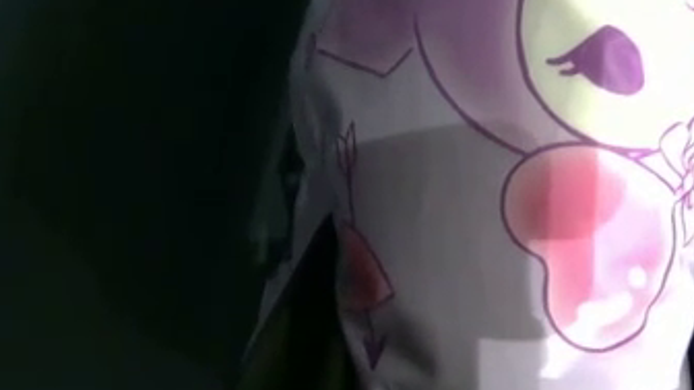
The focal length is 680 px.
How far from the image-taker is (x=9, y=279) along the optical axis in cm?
24.0

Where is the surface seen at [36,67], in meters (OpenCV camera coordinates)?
(-0.097, -0.040, 0.240)

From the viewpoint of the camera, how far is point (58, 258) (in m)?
0.238

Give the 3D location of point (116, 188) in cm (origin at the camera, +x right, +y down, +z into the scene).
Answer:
(-7.2, -0.1, 23.5)

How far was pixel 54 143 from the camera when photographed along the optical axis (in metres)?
0.239

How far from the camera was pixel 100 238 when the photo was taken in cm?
23.6

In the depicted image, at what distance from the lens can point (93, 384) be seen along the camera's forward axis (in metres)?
0.234

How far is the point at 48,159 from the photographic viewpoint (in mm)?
239

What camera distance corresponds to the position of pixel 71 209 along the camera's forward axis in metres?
0.238

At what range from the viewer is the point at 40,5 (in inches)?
9.44

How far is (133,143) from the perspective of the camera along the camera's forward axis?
0.765 feet
